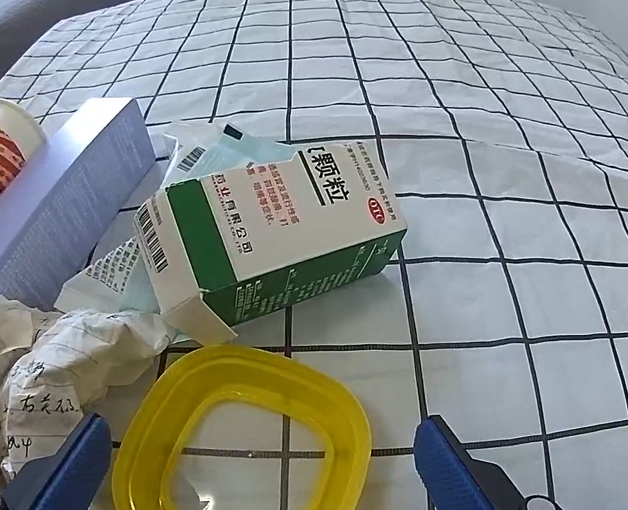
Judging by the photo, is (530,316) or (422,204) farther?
(422,204)

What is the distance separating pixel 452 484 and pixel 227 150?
15.0cm

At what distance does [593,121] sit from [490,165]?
0.136 metres

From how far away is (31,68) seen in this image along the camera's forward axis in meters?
0.317

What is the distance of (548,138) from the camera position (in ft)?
0.759

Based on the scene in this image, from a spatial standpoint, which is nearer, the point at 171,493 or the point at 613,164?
the point at 171,493

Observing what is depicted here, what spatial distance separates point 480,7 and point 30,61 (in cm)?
48.0

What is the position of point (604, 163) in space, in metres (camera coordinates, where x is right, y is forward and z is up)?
(0.188, 0.223, 0.064)

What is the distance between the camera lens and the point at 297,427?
132 mm

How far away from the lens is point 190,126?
18.6 cm

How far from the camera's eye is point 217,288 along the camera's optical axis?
11.7cm

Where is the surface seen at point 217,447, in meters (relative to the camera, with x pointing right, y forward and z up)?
(-0.031, 0.127, -0.063)

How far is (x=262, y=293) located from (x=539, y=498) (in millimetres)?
98

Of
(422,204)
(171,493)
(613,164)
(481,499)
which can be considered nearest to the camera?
(481,499)

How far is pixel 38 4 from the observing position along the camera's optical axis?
2.027ft

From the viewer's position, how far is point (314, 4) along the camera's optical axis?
14.80 inches

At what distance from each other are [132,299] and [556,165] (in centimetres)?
22.6

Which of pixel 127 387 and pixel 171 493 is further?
pixel 127 387

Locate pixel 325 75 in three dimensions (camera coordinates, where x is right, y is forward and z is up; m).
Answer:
(0.010, 0.272, 0.122)

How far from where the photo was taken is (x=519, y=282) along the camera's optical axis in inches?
6.58

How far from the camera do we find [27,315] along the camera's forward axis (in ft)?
0.386

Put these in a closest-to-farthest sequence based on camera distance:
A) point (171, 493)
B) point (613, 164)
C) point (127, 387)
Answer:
point (171, 493) < point (127, 387) < point (613, 164)

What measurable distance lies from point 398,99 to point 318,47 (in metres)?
0.100
